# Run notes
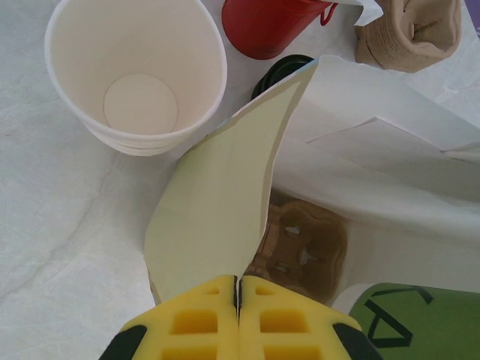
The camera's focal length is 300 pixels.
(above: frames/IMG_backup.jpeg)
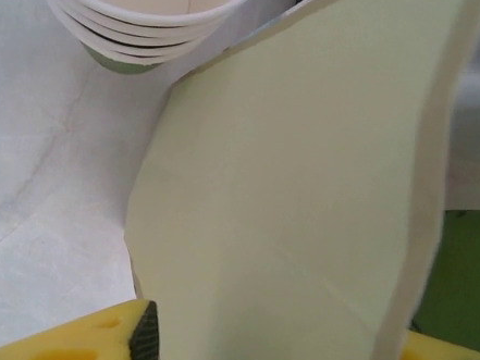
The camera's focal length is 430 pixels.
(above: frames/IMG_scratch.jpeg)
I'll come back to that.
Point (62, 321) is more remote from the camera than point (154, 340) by 201 mm.
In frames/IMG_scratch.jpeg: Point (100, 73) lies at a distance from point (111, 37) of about 140 mm.
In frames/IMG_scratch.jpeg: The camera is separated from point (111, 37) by 157 mm.
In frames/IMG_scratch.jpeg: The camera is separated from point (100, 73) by 287 mm.
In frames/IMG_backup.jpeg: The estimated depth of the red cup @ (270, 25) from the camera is 293 mm.
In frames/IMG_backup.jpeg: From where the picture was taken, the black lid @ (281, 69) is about 300 mm away.
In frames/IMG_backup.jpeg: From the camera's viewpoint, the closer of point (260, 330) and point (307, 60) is point (260, 330).
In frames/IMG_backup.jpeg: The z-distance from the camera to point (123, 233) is 302 mm.
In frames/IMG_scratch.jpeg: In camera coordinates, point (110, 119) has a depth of 291 mm.
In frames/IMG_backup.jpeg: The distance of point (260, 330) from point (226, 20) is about 346 mm.
